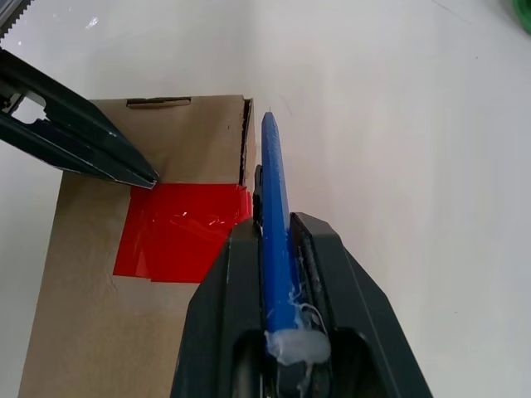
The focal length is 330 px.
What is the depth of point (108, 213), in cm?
15.2
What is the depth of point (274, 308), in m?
0.061
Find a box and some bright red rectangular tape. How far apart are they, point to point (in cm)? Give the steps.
Box: at (105, 339), depth ≈ 13.6 cm
Bright red rectangular tape: at (179, 224), depth ≈ 14.6 cm
Offset across the image ≈ 5.6 cm
Depth offset = 14.6 - 13.6 = 1.0 cm
Total distance = sqrt(offset across the image^2 + depth offset^2) = sqrt(5.6^2 + 1.0^2) = 5.7 cm
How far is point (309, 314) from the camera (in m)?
0.061
